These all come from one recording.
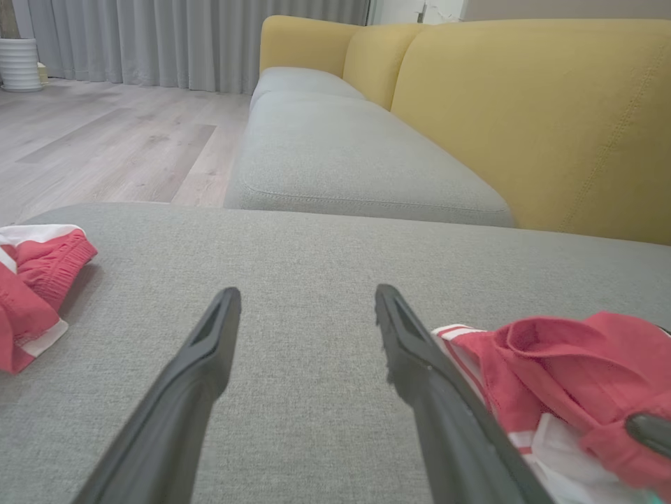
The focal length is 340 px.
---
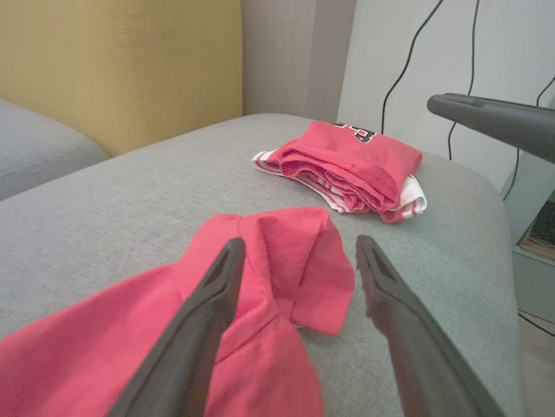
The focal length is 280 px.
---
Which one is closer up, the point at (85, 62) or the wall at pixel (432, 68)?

The point at (85, 62)

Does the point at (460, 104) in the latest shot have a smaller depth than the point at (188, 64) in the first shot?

Yes

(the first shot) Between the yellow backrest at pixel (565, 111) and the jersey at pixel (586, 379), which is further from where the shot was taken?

The yellow backrest

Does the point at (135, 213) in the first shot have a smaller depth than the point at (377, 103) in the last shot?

Yes

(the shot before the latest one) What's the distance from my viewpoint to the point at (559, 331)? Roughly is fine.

Approx. 18 centimetres

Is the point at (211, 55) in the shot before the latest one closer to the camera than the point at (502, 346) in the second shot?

No

